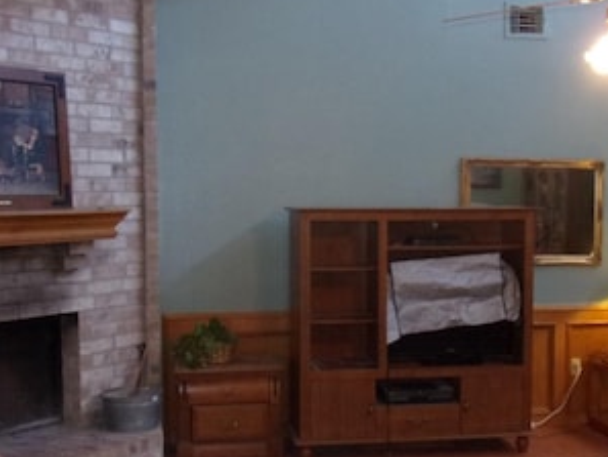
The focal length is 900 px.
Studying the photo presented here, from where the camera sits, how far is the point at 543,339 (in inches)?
217

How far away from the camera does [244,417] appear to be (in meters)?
4.86

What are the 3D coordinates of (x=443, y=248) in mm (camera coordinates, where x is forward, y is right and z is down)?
(5054, 785, 116)

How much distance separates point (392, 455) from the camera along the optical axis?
492 centimetres

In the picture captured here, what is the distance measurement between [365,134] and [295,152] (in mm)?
429

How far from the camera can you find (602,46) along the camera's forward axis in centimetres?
291

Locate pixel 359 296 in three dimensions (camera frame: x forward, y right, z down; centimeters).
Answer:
(517, 32, 39)

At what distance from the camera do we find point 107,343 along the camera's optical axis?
189 inches

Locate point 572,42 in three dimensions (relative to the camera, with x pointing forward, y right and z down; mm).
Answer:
(5473, 1640, -1137)

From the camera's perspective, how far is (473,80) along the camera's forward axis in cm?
539

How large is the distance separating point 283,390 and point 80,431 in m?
1.10

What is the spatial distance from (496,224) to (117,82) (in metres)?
2.26

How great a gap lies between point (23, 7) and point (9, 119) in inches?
22.0

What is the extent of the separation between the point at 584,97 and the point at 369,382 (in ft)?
7.31

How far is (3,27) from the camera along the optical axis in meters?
4.27

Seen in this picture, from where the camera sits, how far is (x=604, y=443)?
5142 millimetres

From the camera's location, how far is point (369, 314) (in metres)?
5.08

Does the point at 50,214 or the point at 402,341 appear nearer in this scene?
the point at 50,214

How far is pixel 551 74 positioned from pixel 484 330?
5.35ft

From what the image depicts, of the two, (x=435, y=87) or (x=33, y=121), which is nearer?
(x=33, y=121)
